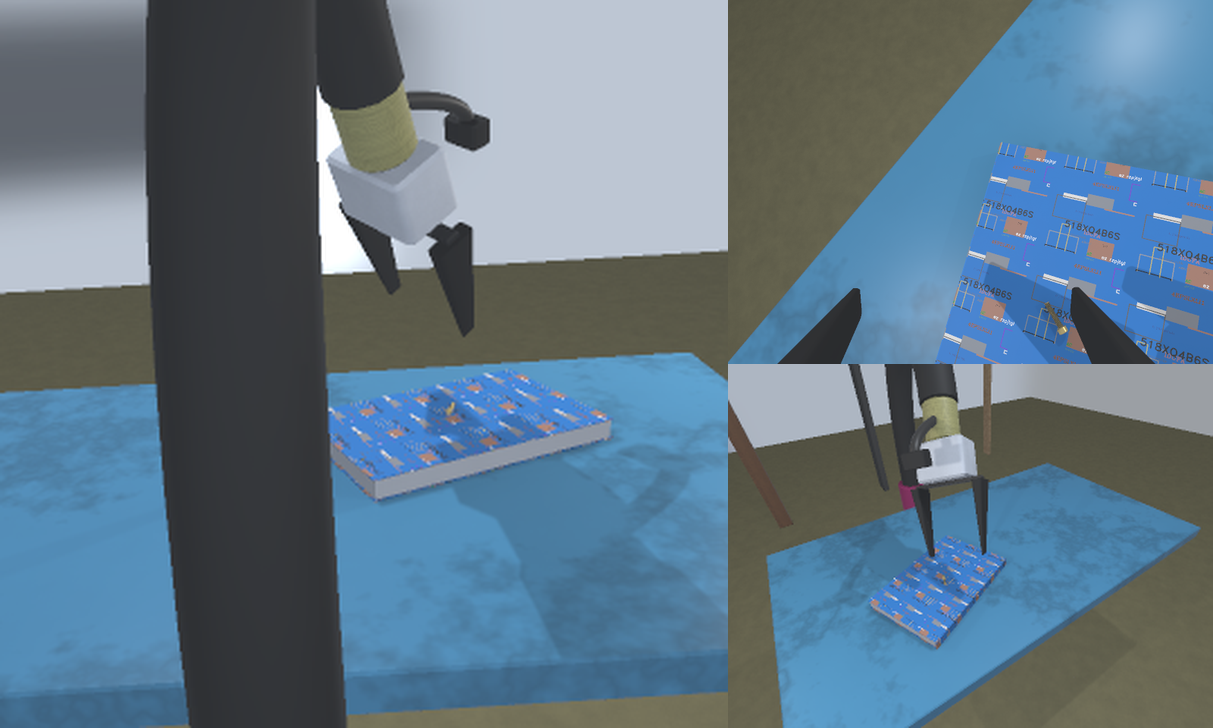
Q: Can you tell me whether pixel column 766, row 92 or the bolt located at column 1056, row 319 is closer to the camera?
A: The bolt located at column 1056, row 319, by the look of it.
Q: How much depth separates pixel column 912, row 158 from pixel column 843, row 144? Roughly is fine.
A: Estimated 1048 mm.
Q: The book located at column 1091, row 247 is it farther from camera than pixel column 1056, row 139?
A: No
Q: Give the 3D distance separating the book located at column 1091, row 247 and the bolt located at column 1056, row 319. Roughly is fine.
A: 53 mm or so.
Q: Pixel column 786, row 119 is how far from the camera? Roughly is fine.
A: Somewhere near 1469 mm.
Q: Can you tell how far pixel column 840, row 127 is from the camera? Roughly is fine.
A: It's about 1378 mm away.
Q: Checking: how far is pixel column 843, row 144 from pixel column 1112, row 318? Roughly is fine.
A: Just about 1318 mm.
